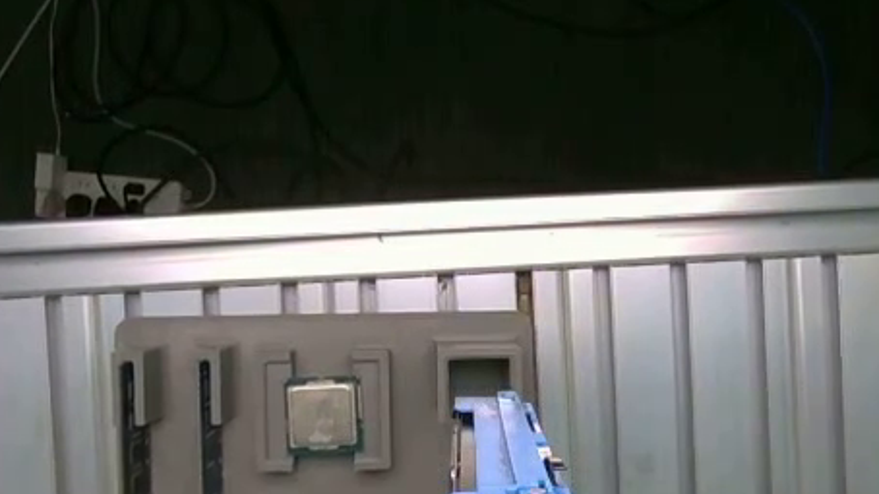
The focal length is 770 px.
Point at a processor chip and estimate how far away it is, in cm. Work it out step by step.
Location: (324, 407)
Endpoints: (323, 378), (323, 452)
Apparent span = 452 − 378 = 74 px
Actual span ≈ 3.6 cm
Depth = focal length × actual span ÷ apparent span = 770 × 3.6 ÷ 74 = 37.5 cm
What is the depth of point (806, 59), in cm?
125.3
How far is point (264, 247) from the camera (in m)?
0.390
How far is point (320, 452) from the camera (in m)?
0.373
